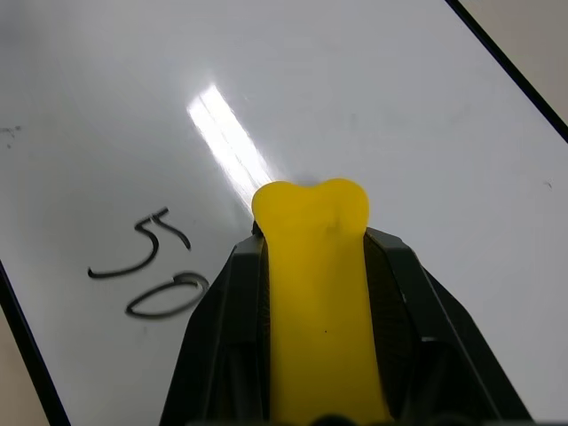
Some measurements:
What's the 3D distance the yellow eraser at column 315, row 267 to the spot at pixel column 112, row 272?

0.065 m

What's the 3D distance the spot at pixel column 139, row 288 to the spot at pixel column 407, row 329?

0.080 m

What's the 3D distance the spot at pixel column 127, row 320 to the spot at pixel column 406, row 137?

0.111 m

What's the 3D distance the spot at pixel column 323, row 322 to the spot at pixel column 176, row 233?

0.057 m

What distance separates the yellow eraser at column 315, row 267 from the camera?

0.088 m

What's the distance to the spot at pixel column 176, row 233 from the camera position?

0.113 m

Looking at this photo, is the spot at pixel column 112, row 272 or the spot at pixel column 407, row 329 farther from where the picture was taken?

the spot at pixel column 112, row 272

Who's closer to the camera, the spot at pixel column 323, row 322 or the spot at pixel column 406, row 137?

the spot at pixel column 323, row 322

